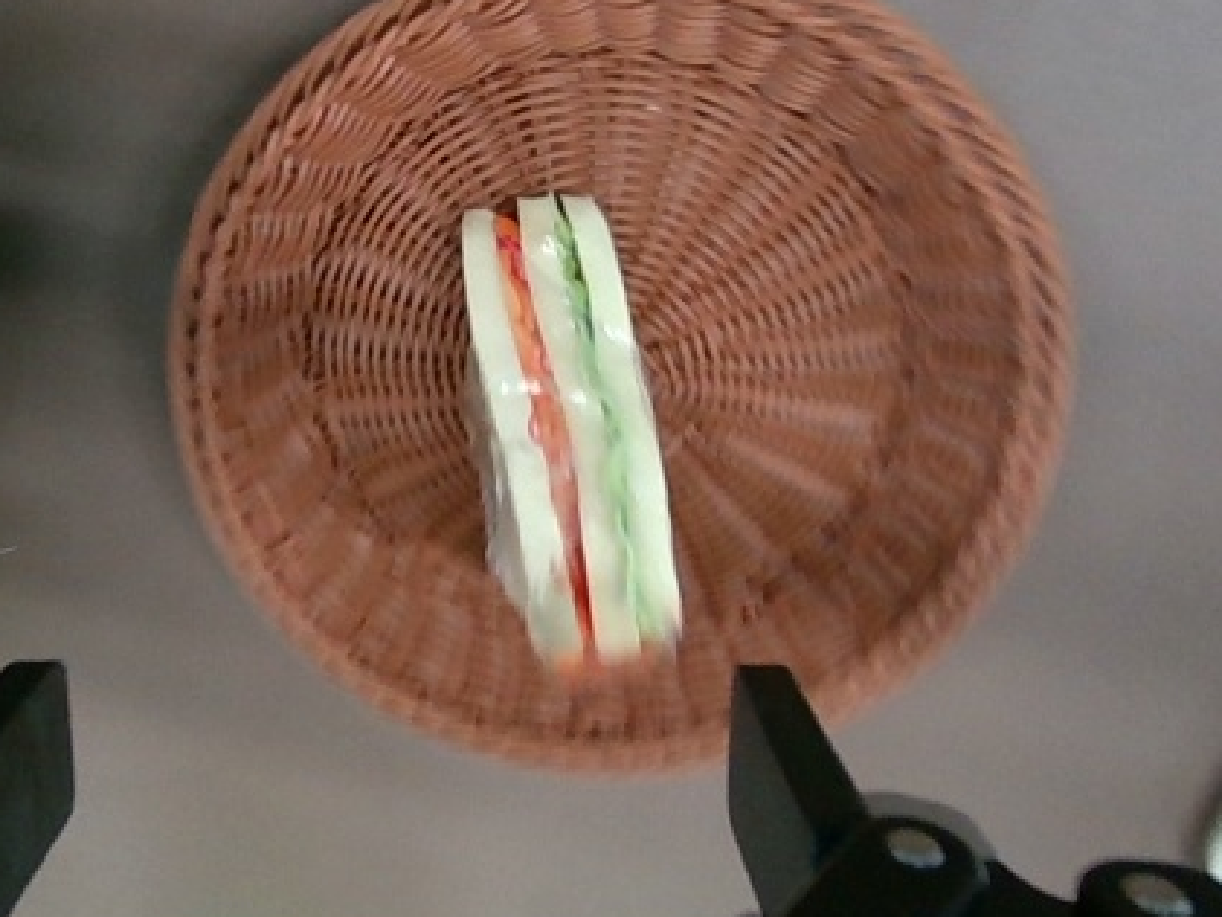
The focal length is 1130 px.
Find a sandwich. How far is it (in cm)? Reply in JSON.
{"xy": [558, 433], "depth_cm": 34.0}
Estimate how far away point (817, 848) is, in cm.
11.2
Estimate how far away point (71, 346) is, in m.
0.435
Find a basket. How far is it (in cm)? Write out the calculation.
Pixel: (834, 190)
Edge pixels: (172, 352), (1069, 352)
Apparent size = 1069 - 172 = 897 px
True size ≈ 29.1 cm
Depth = focal length × true size / apparent size = 1130 × 29.1 / 897 = 36.7 cm
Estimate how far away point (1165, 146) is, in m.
0.387
